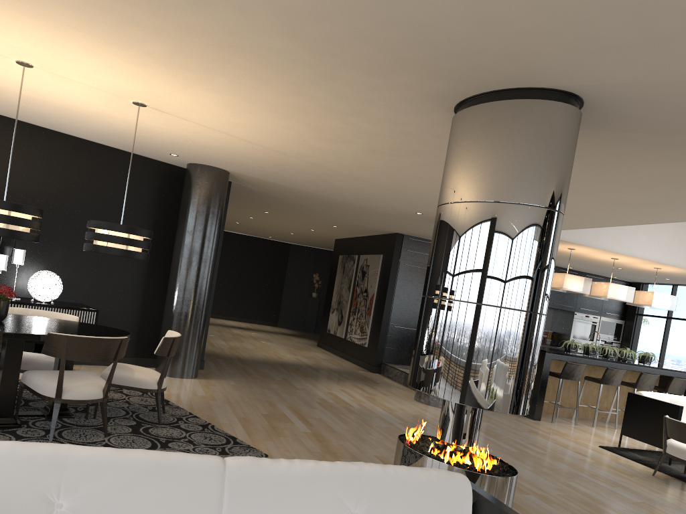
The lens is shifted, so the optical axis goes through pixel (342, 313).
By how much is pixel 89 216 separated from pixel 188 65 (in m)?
3.94

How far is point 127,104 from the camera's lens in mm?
5166

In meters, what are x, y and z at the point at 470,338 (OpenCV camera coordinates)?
(0.74, 0.15, 3.43)

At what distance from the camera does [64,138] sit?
22.7ft

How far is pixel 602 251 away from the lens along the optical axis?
927 centimetres

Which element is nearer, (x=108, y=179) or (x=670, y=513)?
(x=670, y=513)

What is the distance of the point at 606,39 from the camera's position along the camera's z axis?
266cm

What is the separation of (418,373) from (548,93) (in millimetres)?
1799

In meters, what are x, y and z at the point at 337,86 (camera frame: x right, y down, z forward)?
(-0.03, -1.47, 3.83)

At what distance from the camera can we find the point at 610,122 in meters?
3.68

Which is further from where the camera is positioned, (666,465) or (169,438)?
(666,465)

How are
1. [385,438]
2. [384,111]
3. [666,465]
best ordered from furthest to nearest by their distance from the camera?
[666,465] → [385,438] → [384,111]

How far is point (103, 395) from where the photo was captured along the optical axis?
4557 mm

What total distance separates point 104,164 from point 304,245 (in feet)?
39.1

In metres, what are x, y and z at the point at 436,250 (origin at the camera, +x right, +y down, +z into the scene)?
(0.59, -0.40, 3.74)

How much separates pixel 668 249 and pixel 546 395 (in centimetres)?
306

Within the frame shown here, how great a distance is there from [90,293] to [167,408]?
2409mm

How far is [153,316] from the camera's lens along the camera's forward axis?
26.1 feet

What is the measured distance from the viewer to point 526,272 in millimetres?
3330

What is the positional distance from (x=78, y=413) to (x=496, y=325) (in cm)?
370

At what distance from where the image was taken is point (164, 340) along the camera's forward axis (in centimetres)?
506

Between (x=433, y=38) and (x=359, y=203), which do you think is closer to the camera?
(x=433, y=38)

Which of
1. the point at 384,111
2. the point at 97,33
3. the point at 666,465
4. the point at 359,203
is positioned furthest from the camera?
the point at 359,203
